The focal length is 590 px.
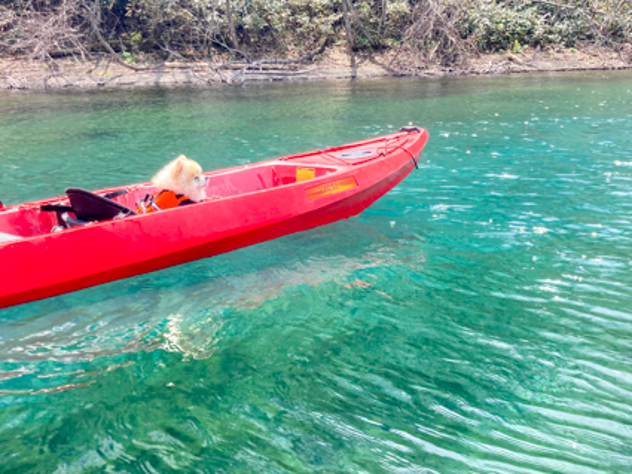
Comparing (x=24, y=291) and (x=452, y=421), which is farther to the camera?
(x=24, y=291)

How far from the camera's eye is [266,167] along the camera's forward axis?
774 centimetres

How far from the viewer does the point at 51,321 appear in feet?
17.3

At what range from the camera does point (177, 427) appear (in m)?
3.69

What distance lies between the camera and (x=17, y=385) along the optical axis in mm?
4236

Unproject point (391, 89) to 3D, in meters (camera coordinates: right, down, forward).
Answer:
(2.54, -4.91, 19.94)

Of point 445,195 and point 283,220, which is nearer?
point 283,220

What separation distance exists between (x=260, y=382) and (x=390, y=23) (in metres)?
24.3

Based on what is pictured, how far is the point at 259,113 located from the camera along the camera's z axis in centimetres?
1625

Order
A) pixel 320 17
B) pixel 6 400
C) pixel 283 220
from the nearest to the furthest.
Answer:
1. pixel 6 400
2. pixel 283 220
3. pixel 320 17

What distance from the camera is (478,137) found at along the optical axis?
12393mm

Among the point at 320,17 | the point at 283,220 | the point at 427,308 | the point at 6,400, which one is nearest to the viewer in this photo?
the point at 6,400

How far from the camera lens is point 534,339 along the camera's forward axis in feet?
14.6

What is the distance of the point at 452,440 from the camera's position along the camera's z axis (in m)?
3.36

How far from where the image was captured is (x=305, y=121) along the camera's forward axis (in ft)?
48.8

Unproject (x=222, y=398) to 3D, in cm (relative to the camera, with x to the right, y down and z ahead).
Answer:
(-63, 109, 396)

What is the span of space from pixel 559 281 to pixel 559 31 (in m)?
24.2

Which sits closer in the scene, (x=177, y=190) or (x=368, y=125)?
(x=177, y=190)

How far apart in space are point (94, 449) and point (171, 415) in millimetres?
501

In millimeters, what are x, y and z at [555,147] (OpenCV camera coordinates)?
(4470, -1661, 11046)

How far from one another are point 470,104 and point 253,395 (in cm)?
1424

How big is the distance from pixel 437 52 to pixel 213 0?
960cm

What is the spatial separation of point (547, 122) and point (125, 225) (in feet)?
35.8
